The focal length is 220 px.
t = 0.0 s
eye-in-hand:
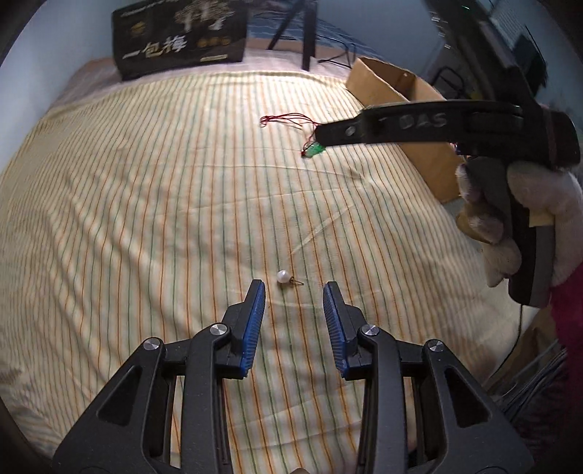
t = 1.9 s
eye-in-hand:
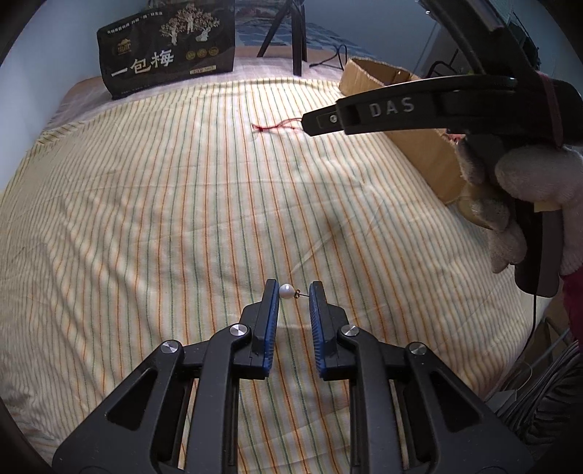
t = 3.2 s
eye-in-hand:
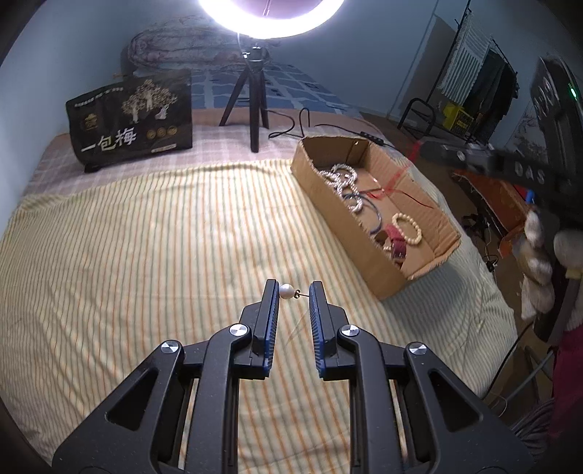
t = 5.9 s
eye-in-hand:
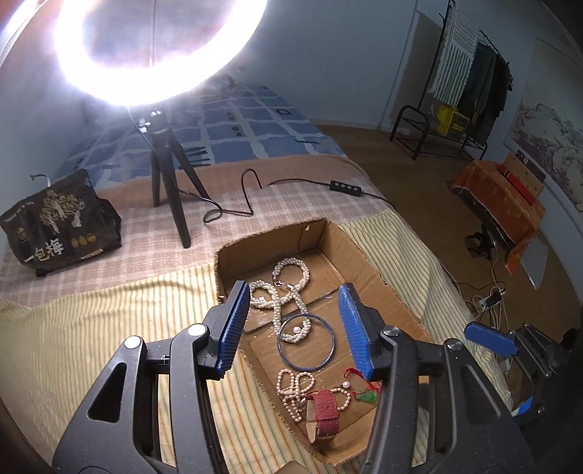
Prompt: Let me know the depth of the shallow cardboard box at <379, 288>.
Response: 25.8 centimetres.

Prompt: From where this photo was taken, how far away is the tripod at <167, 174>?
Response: 27.3 centimetres.

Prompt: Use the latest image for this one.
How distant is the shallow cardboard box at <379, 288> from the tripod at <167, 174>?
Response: 31.8 centimetres.

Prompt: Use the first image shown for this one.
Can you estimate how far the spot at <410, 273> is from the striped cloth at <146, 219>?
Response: 22.3 centimetres.

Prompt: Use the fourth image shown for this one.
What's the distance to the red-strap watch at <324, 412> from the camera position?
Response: 14.4 centimetres.

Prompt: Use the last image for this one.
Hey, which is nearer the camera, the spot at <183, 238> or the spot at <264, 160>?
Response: The spot at <183, 238>.

